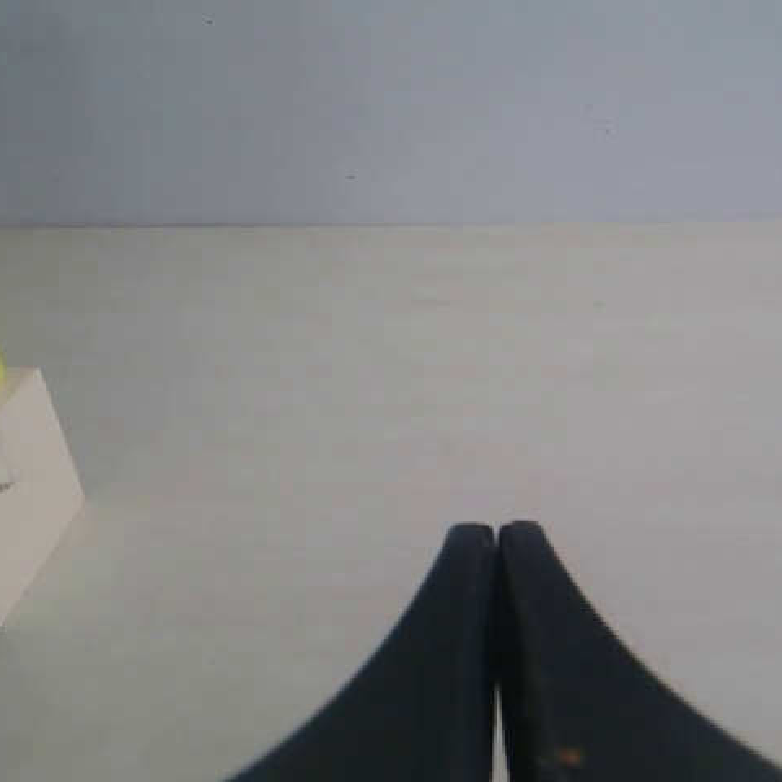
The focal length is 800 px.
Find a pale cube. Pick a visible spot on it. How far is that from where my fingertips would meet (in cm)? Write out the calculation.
Where the fingertips would meet: pixel (495, 583), depth: about 12.0 cm
Pale cube: pixel (17, 497), depth: about 33.8 cm
Forward = object depth - fingertip depth = 33.8 - 12.0 = 21.8 cm
Right of the fingertips: about -19.7 cm
Down from the fingertips: about 2.4 cm
Distance = sqrt(forward^2 + right^2 + down^2) = sqrt(21.8^2 + (-19.7)^2 + 2.4^2) = 29.5 cm
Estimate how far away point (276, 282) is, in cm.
59.9
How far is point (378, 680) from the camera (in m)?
0.076
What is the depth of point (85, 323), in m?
0.550
